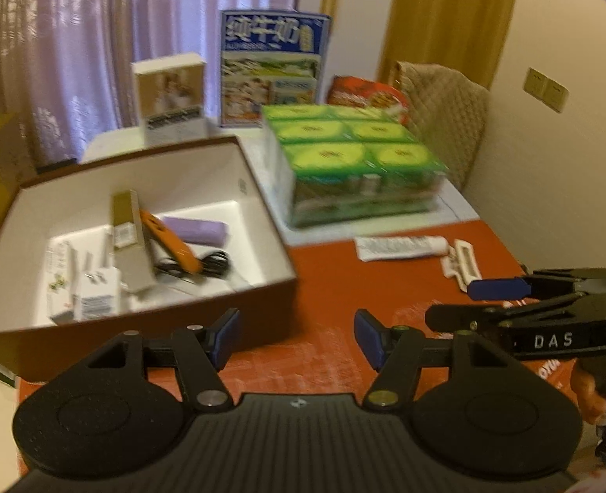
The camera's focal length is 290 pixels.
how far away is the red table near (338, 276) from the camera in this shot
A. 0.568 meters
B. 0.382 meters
B
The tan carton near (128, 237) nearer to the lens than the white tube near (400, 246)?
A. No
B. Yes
B
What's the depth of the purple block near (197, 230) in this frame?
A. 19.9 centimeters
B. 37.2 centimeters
B
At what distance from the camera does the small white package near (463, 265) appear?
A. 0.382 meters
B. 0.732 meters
A
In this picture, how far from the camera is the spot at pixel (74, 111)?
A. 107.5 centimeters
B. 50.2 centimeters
A
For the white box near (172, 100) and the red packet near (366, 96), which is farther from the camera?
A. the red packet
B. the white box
A
